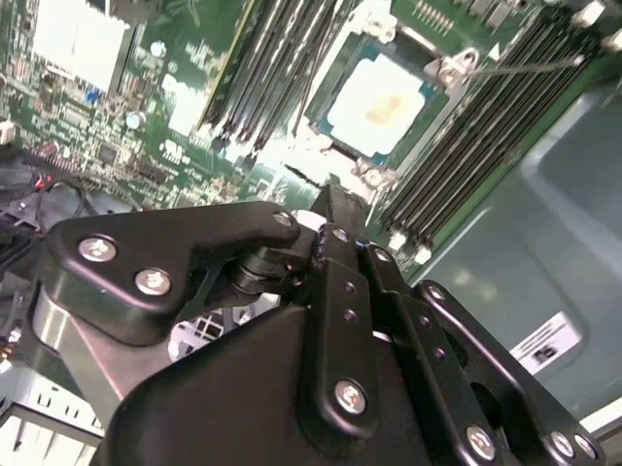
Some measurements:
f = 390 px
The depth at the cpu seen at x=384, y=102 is 21.2 cm.
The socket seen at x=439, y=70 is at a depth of 20.5 cm.
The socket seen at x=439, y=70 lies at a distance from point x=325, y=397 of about 19.4 cm.
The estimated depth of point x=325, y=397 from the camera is 6.2 cm.
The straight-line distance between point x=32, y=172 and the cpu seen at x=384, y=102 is 23.4 cm.
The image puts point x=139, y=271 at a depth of 7.2 cm.
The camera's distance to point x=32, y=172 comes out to 25.6 cm.
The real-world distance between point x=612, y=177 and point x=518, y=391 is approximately 12.6 cm.
